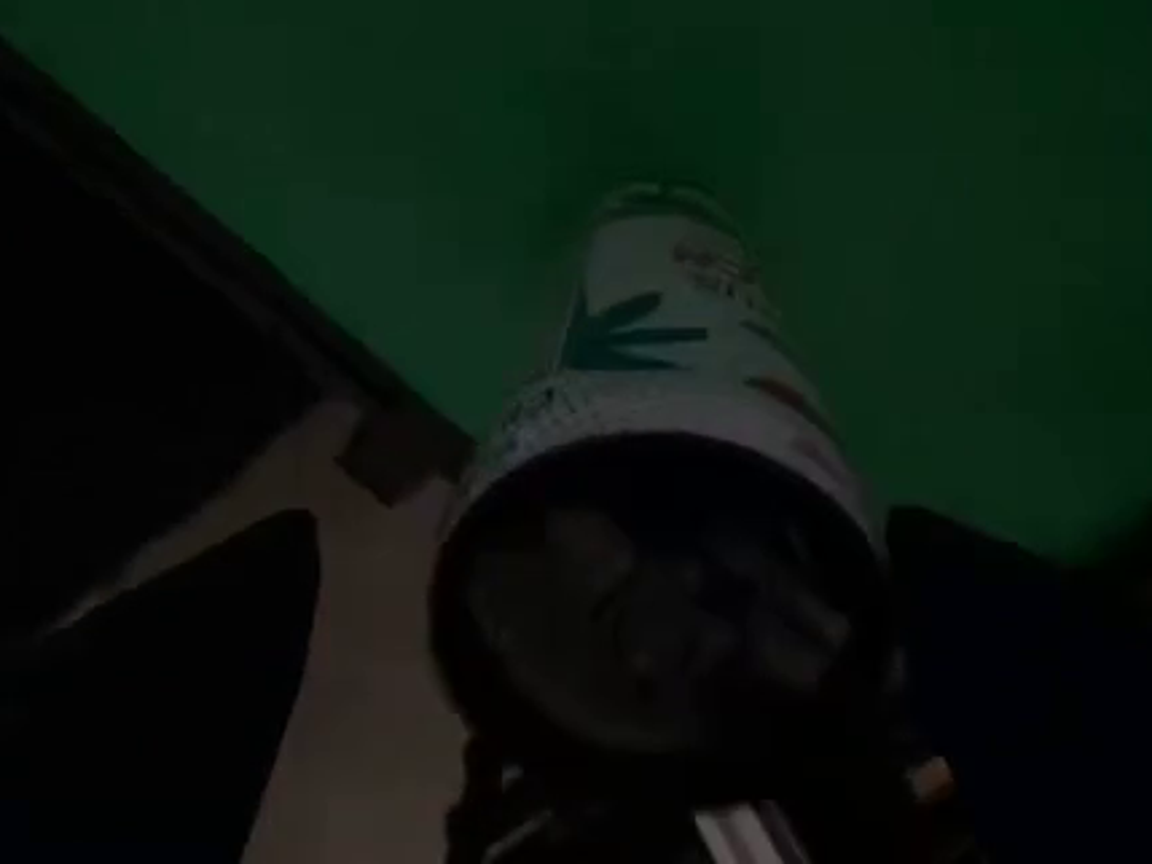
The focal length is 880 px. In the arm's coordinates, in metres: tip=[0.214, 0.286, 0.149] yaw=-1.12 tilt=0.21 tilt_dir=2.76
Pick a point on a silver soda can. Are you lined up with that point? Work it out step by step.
Silver soda can: at (664, 476)
Going straight down, the gripper lands at: (592, 533)
Offset right in the picture ≈ 0.007 m
Offset up in the picture ≈ 0.009 m
Picture right, in the arm's axes = (cos(yaw), sin(yaw)) = (cos(-1.12), sin(-1.12)) = (0.436, -0.900)
Picture up, in the arm's axes = (-sin(yaw), cos(yaw)) = (0.900, 0.436)
Move = offset right × picture right + offset up × picture up = 0.007 × (0.436, -0.900) + 0.009 × (0.900, 0.436) = (0.011, -0.002) m
Target = tip + move = (0.214, 0.286) + (0.011, -0.002) = (0.225, 0.284) m
Length of the move = √(0.011² + (-0.002)²) = 0.011 m
Lined up (within 0.02 m)? 0.011 < 0.02, so yes
